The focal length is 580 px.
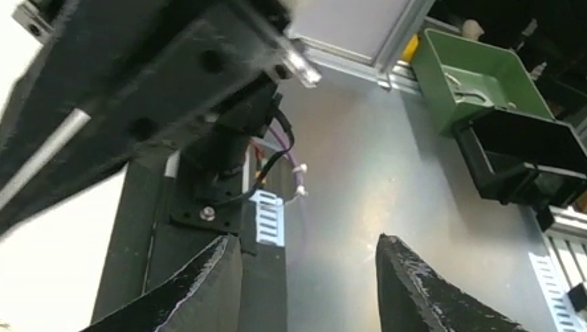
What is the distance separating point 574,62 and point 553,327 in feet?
5.12

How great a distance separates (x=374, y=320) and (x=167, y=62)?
0.45 m

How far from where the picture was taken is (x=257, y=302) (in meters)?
0.53

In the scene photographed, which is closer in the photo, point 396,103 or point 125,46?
point 125,46

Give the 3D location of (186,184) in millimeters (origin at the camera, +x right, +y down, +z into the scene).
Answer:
(-109, 19, 589)

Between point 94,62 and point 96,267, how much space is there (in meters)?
0.36

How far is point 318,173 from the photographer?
69.0 centimetres

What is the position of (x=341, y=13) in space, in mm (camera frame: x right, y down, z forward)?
(72, -228, 864)

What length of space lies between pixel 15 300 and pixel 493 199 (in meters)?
0.60

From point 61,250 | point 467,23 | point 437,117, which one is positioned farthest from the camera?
point 467,23

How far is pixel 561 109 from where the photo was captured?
2.12 m

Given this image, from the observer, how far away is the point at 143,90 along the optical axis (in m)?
0.17

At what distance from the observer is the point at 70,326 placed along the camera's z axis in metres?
0.45

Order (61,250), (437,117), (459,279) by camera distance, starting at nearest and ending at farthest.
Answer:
(61,250) → (459,279) → (437,117)

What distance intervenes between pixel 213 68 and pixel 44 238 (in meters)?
0.39

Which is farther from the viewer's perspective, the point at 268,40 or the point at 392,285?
the point at 268,40

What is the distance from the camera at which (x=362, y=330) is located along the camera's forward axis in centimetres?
55.0

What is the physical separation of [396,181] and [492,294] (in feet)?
0.59

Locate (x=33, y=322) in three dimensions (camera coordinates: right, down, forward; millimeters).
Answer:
(-197, 119, 439)

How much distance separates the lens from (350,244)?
24.72 inches

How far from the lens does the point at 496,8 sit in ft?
8.56

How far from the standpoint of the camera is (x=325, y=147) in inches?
28.68

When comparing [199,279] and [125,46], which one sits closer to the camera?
[199,279]
